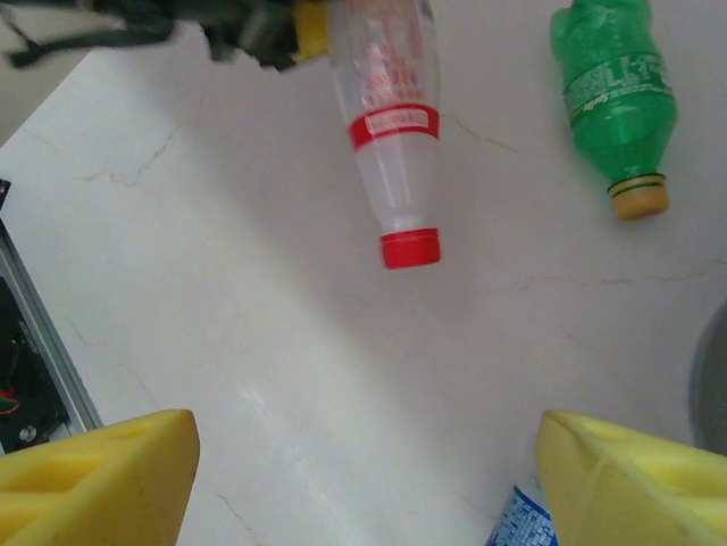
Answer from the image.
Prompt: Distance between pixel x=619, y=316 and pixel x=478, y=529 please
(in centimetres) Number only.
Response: 16.8

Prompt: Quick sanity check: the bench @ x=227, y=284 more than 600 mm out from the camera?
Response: no

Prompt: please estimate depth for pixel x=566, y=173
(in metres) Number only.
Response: 0.326

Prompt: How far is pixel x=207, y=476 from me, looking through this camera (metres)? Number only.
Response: 0.358

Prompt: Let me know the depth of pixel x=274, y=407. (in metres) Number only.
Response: 0.354

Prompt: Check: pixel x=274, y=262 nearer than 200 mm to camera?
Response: no

